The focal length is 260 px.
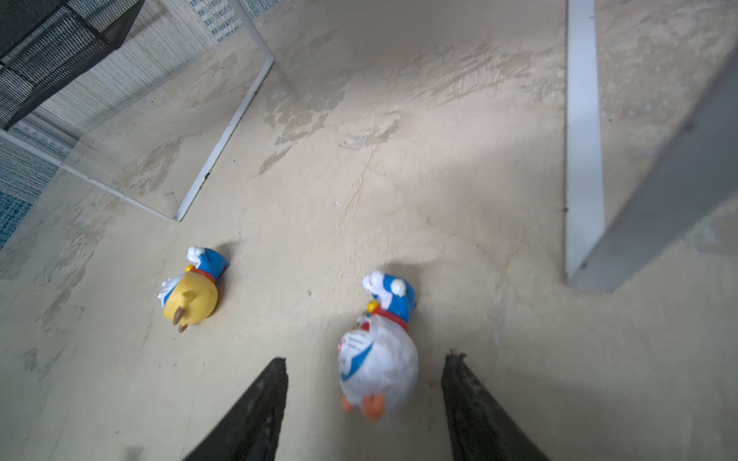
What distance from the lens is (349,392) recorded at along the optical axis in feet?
0.29

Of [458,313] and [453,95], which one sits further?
[453,95]

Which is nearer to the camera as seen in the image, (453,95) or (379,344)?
(379,344)

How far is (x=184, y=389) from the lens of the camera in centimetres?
14.8

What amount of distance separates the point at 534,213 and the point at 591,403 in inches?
2.57

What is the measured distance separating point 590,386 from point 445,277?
56 mm

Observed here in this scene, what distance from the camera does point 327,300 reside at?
0.444 ft

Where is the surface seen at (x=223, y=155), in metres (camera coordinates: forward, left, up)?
(0.251, 0.137, 0.065)

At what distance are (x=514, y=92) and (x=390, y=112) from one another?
74 millimetres

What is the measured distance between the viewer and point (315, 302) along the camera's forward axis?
0.451 feet

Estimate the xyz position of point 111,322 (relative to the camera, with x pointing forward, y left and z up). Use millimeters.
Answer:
(206, 202, -71)

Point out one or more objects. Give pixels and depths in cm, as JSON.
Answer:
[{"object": "shelf leg", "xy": [580, 139], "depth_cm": 11.6}]

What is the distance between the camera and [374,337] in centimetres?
9.0

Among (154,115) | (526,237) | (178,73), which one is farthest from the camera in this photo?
(178,73)

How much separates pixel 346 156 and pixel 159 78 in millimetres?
543

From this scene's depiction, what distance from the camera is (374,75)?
0.21 metres

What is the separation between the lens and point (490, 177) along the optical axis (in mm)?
128

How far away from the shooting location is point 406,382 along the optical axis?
0.09 metres
